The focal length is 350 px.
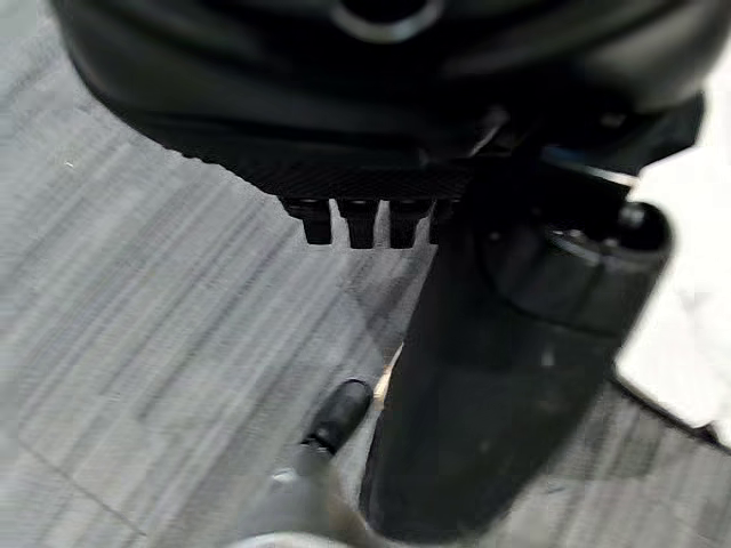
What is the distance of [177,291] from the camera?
59.5cm

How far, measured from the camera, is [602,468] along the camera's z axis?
1.981 feet

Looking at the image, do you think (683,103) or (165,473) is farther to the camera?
(165,473)

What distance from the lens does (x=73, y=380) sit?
21.68 inches

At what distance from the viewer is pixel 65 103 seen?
0.661 metres

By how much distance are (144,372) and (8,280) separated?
0.290 meters

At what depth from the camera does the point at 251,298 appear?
0.602 m

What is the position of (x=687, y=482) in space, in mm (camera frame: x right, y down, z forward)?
(545, 350, 614)

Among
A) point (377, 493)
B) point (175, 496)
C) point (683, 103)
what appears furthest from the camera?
point (175, 496)

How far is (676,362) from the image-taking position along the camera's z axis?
269mm

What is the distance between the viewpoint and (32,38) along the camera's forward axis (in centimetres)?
69.0

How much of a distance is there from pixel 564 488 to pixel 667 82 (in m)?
0.712

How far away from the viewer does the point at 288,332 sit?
1.951ft

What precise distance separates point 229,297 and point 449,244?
613 millimetres

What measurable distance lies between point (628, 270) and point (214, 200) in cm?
70.4

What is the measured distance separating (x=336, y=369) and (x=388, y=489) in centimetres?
53.3

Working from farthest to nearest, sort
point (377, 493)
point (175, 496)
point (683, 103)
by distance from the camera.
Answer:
point (175, 496) > point (377, 493) > point (683, 103)

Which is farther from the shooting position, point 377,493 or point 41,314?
point 41,314

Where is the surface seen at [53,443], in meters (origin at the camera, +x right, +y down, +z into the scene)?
(-0.511, 0.243, 0.529)

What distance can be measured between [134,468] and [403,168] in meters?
0.681

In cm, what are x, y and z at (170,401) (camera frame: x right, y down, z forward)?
(-34.0, 18.4, 55.6)

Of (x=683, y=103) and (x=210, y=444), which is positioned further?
(x=210, y=444)

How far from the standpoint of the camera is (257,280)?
2.001ft
